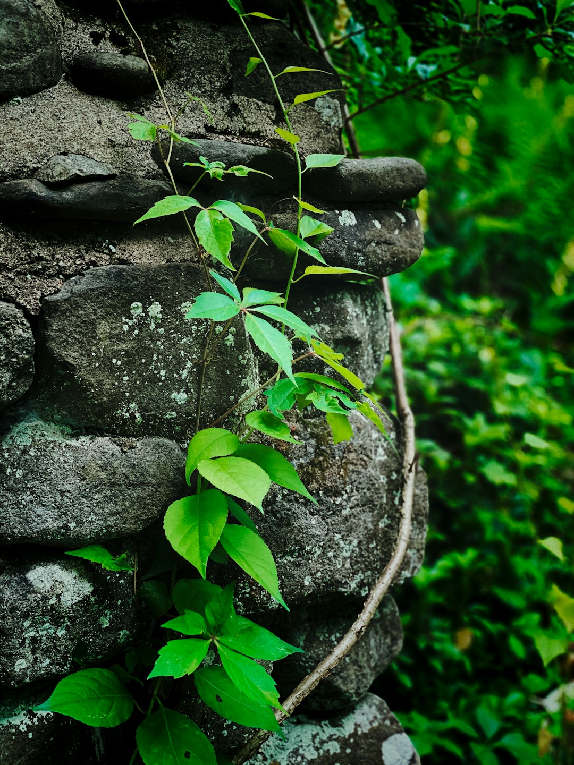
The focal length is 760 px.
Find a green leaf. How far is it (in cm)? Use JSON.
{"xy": [91, 698], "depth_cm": 78.5}
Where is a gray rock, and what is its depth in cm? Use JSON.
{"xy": [135, 354], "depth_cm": 87.2}
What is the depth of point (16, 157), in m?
0.846
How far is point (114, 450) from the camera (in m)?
0.857
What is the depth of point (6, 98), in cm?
86.6
